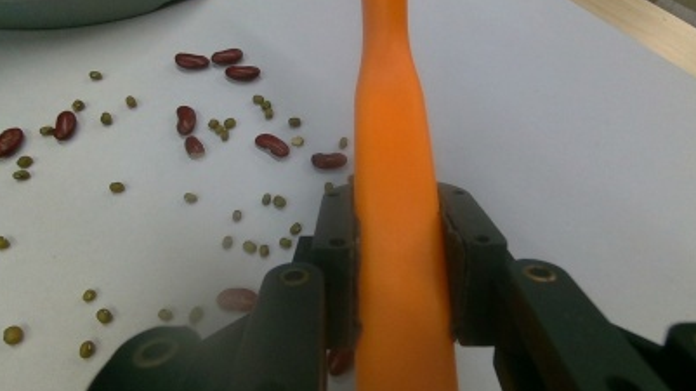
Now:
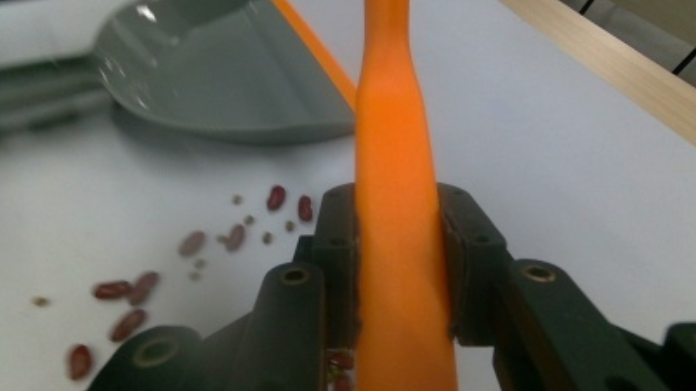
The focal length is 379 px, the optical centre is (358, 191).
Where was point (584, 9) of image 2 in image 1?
out of view
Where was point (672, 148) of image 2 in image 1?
out of view
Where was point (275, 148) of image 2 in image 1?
[91, 27]
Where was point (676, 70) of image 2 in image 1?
out of view
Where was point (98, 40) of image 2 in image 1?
out of view
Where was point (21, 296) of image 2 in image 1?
out of view
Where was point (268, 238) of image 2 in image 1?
[108, 120]
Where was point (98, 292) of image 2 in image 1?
out of view
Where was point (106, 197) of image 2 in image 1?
out of view
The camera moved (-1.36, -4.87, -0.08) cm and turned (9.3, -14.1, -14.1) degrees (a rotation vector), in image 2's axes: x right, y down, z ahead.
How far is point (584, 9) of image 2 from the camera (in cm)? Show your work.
In image 1: out of view, so can't triangulate
Depth ≈ 153.7 cm
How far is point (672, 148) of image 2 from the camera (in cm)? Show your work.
In image 1: out of view, so can't triangulate
Depth ≈ 25.2 cm
